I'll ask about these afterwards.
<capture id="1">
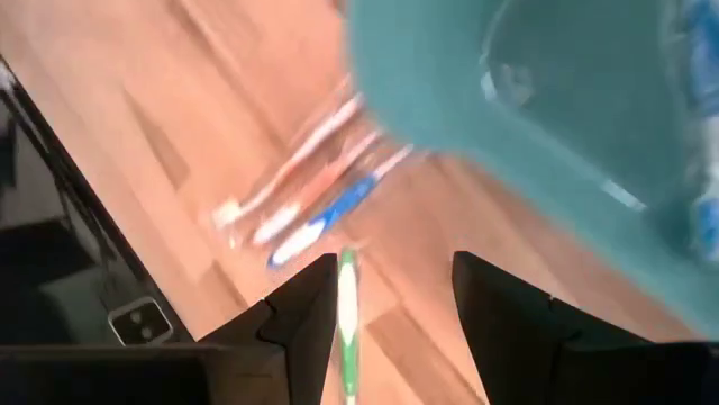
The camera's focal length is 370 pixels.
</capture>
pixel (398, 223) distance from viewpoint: 237 mm
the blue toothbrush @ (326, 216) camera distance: 255 mm
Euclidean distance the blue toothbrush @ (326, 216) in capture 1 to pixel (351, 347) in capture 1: 100 mm
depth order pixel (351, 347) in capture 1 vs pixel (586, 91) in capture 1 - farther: pixel (351, 347) in capture 1
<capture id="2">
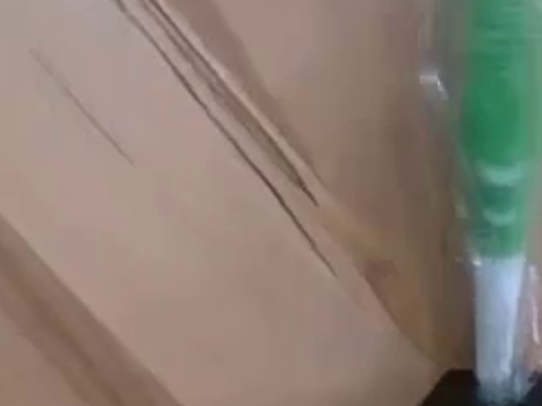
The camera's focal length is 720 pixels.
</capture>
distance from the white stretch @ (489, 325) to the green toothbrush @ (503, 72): 33 mm
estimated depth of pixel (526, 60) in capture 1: 186 mm
